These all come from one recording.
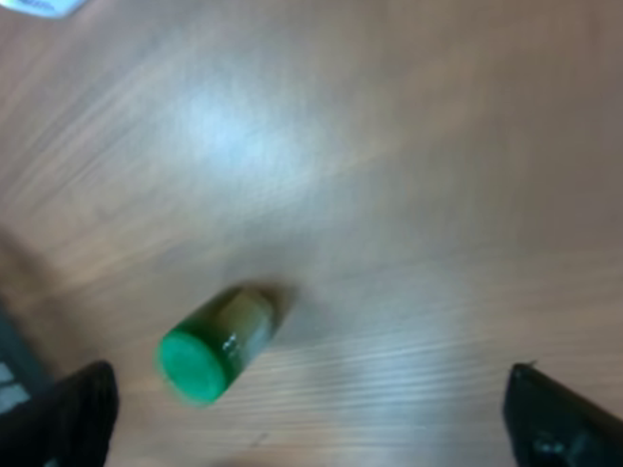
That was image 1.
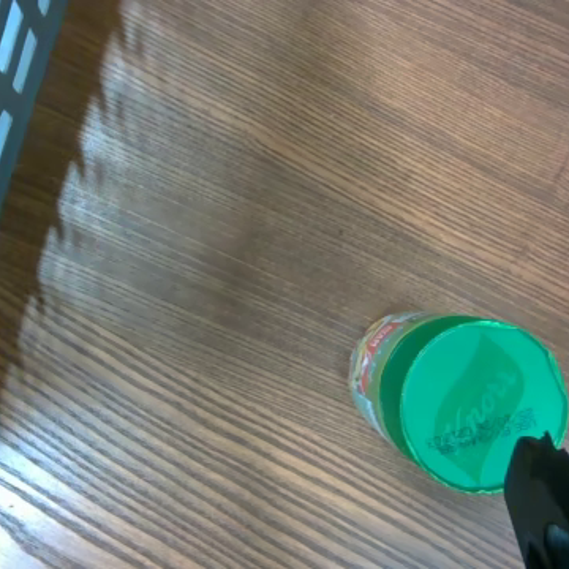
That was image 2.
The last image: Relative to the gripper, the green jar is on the right.
